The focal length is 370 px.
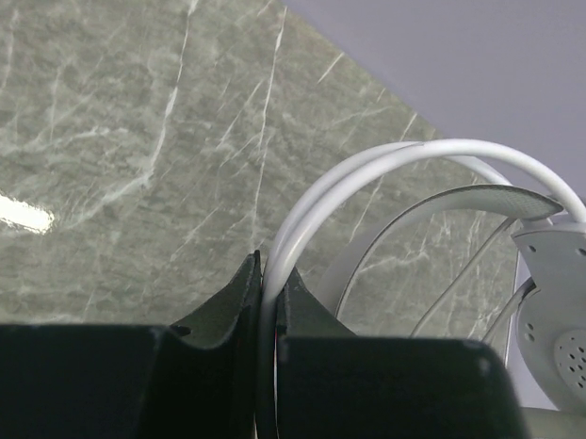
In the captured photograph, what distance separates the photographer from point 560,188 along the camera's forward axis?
15.5 centimetres

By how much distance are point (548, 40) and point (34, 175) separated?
51.0cm

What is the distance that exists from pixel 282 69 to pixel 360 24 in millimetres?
112

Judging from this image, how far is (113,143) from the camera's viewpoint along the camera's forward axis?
12.59 inches

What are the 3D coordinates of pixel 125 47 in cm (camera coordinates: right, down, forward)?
(-15.2, -15.7, 33.2)

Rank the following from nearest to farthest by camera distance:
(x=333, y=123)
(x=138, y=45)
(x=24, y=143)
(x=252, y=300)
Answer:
(x=252, y=300)
(x=24, y=143)
(x=138, y=45)
(x=333, y=123)

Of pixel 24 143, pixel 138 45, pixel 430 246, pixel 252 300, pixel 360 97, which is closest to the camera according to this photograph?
pixel 252 300

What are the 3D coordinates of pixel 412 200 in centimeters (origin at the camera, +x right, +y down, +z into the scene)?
(17.1, -2.8, 52.9)

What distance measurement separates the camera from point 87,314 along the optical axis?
0.30 m

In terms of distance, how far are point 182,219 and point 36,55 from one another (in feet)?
0.58

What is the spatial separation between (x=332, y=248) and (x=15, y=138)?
0.32 metres

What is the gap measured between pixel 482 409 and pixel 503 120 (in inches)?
23.10

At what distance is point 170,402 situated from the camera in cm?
3.5

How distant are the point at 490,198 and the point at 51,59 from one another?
34.0 cm

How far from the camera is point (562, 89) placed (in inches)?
17.46

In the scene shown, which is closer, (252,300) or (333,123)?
(252,300)

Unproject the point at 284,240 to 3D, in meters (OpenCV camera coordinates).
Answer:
(-0.003, 0.007, 0.118)

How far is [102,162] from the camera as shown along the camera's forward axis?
31.4cm

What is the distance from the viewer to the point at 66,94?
30.3 centimetres

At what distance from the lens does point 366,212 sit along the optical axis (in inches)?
18.86

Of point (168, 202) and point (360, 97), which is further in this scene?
point (360, 97)

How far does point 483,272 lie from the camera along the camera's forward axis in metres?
0.61

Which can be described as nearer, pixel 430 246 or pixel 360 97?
pixel 360 97
